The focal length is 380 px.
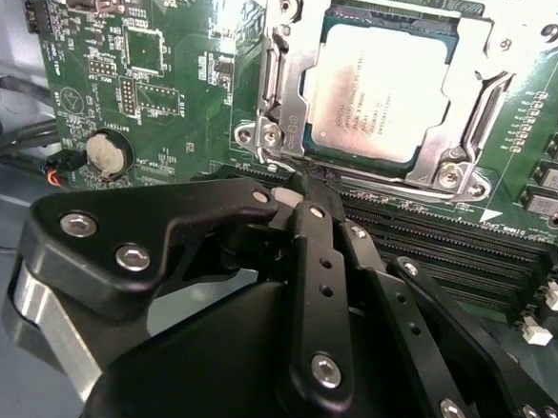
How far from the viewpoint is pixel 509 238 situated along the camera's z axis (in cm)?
14.8

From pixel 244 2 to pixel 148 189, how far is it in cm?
8.1

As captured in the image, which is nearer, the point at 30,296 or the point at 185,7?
the point at 30,296

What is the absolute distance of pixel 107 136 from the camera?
6.70 inches

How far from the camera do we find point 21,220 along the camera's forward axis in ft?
0.64

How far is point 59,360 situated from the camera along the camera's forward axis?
6.8 centimetres

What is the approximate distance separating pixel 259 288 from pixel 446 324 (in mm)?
53

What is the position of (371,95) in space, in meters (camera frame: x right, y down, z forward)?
(0.031, -0.039, 0.128)

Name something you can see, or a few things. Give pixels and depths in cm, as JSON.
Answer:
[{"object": "silver cpu cover", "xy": [485, 81], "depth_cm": 11.9}, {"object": "coin battery", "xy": [108, 152], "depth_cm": 17.5}]

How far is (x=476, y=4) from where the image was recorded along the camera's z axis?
11.1 cm

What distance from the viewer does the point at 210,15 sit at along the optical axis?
0.14 m

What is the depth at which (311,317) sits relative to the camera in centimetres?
7.2

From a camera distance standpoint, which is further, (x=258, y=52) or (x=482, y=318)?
(x=482, y=318)

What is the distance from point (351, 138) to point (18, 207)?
7.09 inches

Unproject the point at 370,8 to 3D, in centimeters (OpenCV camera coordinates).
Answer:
(2.9, -6.3, 11.7)

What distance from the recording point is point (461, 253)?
156 millimetres

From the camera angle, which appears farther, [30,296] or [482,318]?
[482,318]

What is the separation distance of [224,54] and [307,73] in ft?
0.11
